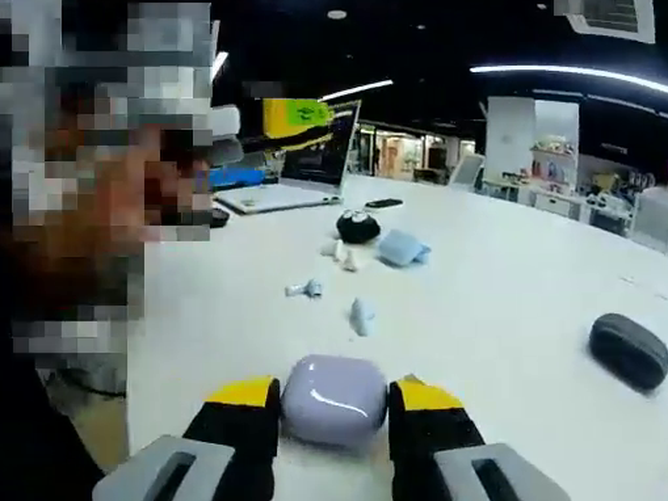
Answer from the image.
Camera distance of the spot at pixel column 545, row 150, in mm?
2773mm
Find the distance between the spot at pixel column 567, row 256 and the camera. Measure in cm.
35.0cm
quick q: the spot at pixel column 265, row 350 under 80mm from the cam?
no
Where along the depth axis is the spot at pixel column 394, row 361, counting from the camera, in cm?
16.2cm
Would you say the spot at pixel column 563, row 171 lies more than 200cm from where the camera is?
yes
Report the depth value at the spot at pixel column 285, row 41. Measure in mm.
3003mm
